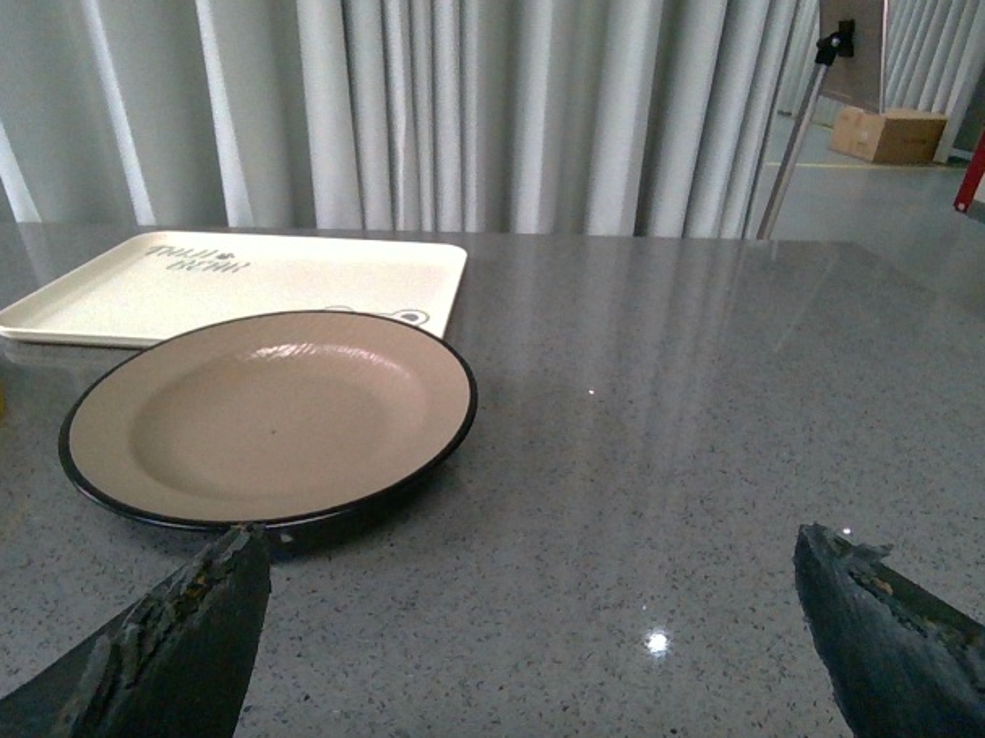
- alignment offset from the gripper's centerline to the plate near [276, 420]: left 12.6 centimetres, down 14.3 centimetres
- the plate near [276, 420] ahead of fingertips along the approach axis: 26.2 centimetres
